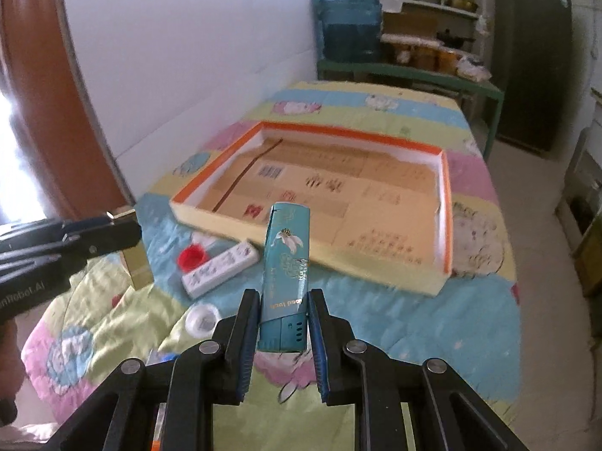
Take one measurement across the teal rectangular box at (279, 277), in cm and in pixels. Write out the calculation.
Physical size ≈ 2.1 cm
Edges: (264, 276), (308, 279)
Size in pixels = sqrt((308 - 264)^2 + (279 - 276)^2) = 44 px
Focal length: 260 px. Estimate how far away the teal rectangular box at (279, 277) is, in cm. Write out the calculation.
Depth = focal length * physical size / size in pixels = 260 * 2.1 / 44 = 12.4 cm
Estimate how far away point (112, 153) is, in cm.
29.9
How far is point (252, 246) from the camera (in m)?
0.26
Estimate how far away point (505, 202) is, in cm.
99.1
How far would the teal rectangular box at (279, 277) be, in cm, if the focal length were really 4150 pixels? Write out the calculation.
Depth = focal length * physical size / size in pixels = 4150 * 2.1 / 44 = 198.1 cm
